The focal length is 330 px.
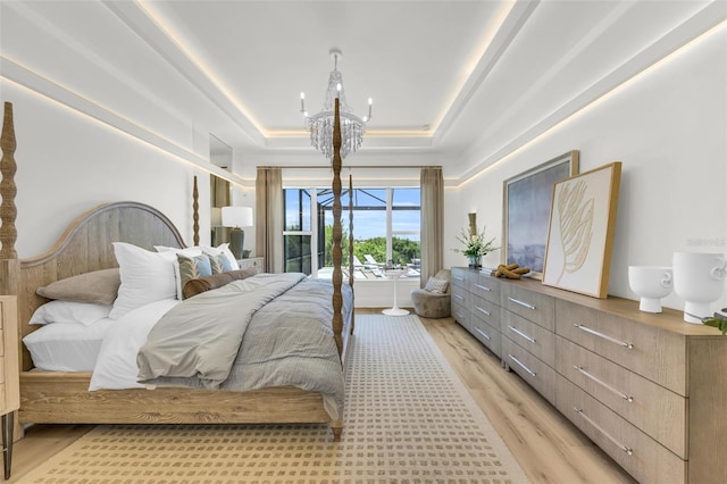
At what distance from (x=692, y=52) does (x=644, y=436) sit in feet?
6.71

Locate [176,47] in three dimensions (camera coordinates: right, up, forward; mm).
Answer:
(-1531, 1596, 2666)

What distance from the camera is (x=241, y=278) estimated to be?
3.28m

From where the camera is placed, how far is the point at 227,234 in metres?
5.21

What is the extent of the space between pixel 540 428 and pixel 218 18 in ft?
12.1

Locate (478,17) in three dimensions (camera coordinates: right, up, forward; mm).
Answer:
(871, 1694, 2457)

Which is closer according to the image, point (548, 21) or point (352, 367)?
point (548, 21)

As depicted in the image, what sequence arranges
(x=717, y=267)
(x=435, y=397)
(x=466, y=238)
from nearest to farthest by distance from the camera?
(x=717, y=267)
(x=435, y=397)
(x=466, y=238)

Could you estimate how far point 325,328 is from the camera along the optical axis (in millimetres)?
2139

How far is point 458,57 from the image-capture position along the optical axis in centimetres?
302

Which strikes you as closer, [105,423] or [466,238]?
[105,423]

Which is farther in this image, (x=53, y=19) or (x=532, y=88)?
(x=532, y=88)

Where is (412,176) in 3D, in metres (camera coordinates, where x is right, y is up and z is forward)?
(0.89, 1.18, 5.86)

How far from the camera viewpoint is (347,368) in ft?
9.88

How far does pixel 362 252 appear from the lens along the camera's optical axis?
20.1 ft

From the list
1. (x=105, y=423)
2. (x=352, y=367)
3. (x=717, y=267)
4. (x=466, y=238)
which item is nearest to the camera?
(x=717, y=267)

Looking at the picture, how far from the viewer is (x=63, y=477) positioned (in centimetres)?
170

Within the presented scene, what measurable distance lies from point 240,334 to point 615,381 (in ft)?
6.95

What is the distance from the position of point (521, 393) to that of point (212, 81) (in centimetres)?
414

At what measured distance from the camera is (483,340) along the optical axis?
362cm

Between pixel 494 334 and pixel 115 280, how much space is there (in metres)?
3.39

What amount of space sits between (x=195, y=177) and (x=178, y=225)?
26.1 inches

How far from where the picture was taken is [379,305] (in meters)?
5.82
